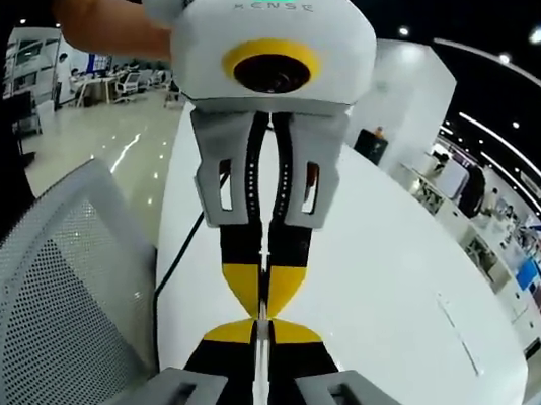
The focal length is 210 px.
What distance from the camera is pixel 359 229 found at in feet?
1.715

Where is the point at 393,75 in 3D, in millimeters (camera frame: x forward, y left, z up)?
(1925, -1489, 1548)

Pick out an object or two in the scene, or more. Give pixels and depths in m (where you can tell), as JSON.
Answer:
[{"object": "bag", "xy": [262, 328], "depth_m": 0.101}, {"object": "white mesh chair", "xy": [48, 301]}, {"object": "black cable", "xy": [175, 261]}, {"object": "white table", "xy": [392, 291], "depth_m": 0.363}]

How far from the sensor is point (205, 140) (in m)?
0.106

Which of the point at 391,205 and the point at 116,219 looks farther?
the point at 391,205

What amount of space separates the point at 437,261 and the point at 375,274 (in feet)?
1.224

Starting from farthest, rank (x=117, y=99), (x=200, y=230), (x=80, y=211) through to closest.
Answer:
(x=117, y=99)
(x=200, y=230)
(x=80, y=211)

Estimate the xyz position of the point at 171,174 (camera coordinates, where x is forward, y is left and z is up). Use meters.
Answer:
(0.458, 0.229, 0.067)

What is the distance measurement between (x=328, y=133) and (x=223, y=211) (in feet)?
0.238

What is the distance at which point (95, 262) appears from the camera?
0.183 meters

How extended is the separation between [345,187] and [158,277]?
0.672 metres

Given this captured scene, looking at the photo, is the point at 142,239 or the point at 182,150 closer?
the point at 142,239

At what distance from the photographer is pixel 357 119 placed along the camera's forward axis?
2.517 meters

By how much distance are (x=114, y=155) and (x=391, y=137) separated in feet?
10.712

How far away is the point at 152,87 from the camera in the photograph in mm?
4230

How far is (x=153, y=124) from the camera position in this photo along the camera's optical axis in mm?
3056

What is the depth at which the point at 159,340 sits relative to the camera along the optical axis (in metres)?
0.176

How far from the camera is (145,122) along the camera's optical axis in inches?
120.20
